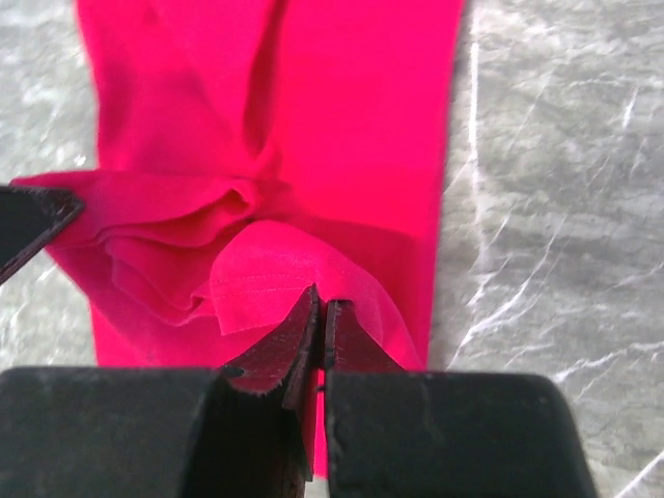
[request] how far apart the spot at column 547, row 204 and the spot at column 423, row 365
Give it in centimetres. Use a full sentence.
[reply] The actual distance between the spot at column 547, row 204 and the spot at column 423, row 365 is close to 10.4 centimetres.
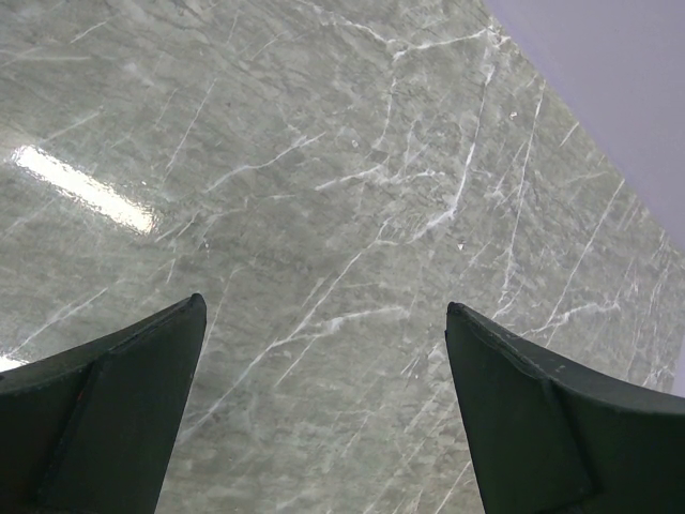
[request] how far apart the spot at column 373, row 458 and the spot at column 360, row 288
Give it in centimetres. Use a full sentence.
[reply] The actual distance between the spot at column 373, row 458 and the spot at column 360, row 288 is close to 17.6 centimetres.
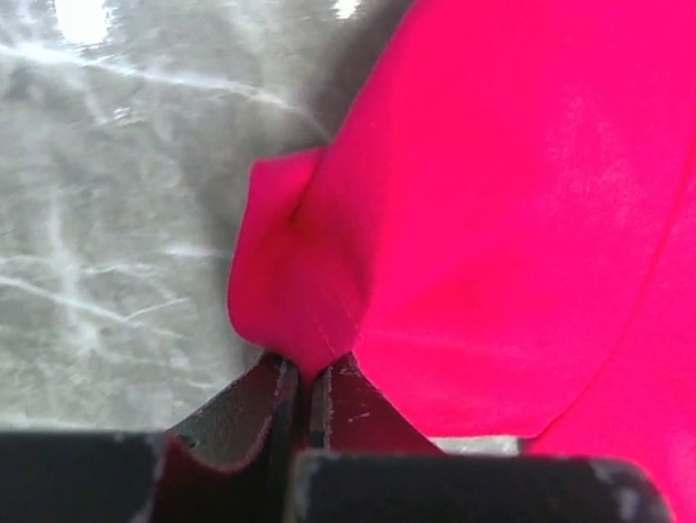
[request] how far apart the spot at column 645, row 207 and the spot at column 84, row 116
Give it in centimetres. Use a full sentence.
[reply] The actual distance between the spot at column 645, row 207 and the spot at column 84, row 116 is close to 15.5 centimetres.
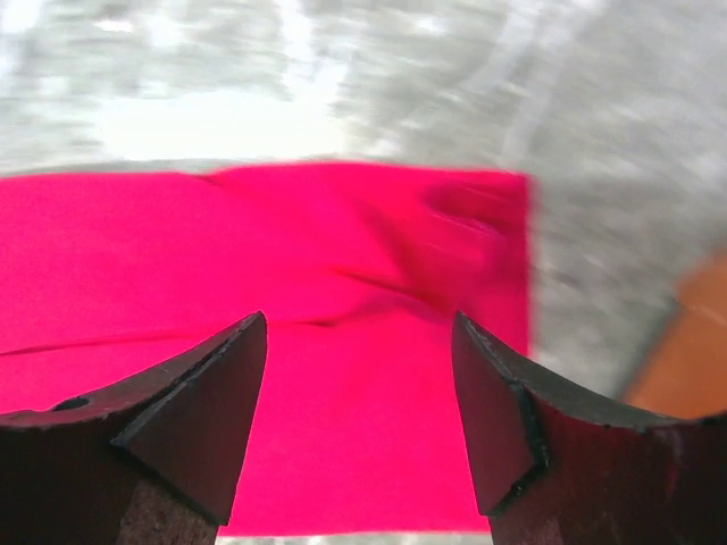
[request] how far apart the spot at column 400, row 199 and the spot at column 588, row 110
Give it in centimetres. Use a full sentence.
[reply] The actual distance between the spot at column 400, row 199 and the spot at column 588, row 110 is close to 10.2 centimetres.
